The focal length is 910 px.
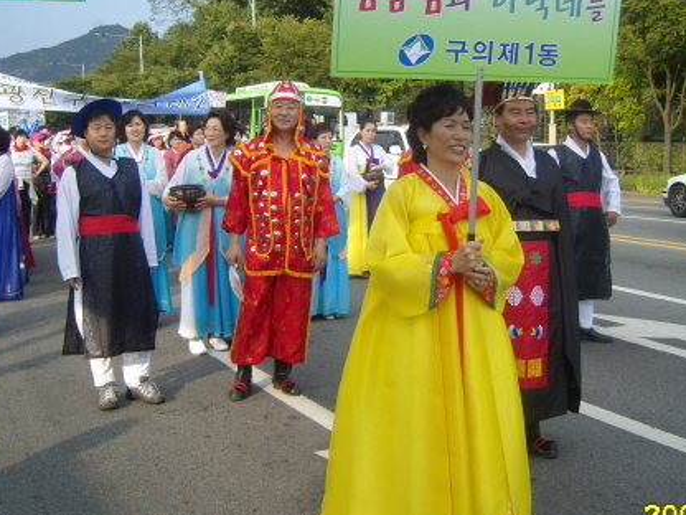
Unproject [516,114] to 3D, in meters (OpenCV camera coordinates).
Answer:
(0.85, -0.70, 4.36)

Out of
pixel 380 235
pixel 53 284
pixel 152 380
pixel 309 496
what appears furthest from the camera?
pixel 53 284

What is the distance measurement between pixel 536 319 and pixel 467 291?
1.16 metres

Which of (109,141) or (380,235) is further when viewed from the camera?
(109,141)

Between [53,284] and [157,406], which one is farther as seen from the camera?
[53,284]

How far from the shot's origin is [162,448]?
4.91 meters

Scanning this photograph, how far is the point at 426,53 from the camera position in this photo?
321 centimetres

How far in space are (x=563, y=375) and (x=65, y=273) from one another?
9.39 feet

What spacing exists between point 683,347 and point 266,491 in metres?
3.97

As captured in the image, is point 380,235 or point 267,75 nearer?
point 380,235

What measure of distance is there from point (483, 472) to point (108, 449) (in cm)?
252

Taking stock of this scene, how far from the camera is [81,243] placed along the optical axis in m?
5.41

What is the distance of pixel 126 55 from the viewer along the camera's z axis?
3116 inches

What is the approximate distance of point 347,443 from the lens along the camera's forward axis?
323 centimetres

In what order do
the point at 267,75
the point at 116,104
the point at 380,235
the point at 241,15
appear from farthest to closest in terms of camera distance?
the point at 241,15 → the point at 267,75 → the point at 116,104 → the point at 380,235

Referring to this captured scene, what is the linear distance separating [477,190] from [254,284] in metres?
2.59

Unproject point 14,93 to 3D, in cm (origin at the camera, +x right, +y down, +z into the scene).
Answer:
(-683, -342, 1907)

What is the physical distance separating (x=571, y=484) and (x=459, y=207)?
171 cm

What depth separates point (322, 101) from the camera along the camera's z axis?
2614cm

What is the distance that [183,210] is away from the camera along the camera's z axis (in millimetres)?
6764

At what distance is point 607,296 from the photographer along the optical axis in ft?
22.6

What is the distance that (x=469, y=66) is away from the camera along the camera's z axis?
3237mm

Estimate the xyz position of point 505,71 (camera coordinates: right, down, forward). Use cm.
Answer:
(60, -68, 329)
